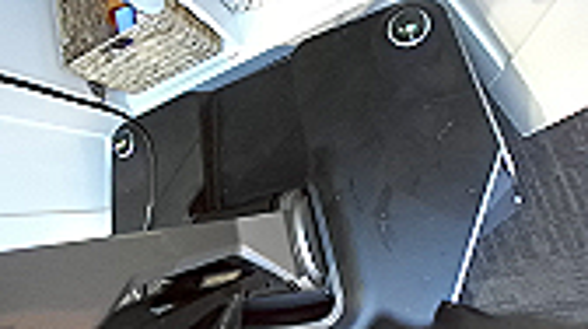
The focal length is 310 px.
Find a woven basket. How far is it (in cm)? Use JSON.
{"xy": [131, 61], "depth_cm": 70.3}
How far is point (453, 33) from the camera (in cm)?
40.0
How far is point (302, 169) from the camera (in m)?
0.476
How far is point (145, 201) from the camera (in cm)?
56.1
